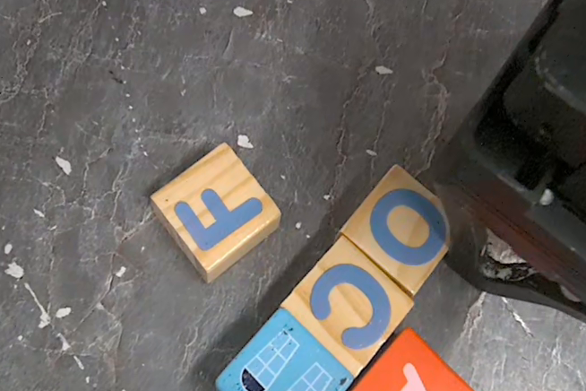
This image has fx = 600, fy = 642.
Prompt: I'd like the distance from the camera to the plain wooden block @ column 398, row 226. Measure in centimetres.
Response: 18.9cm

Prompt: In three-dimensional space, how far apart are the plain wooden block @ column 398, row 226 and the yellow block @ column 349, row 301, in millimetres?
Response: 28mm

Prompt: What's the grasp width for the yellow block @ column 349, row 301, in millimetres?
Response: 30mm

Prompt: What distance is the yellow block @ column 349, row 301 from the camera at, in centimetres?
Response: 18.2cm

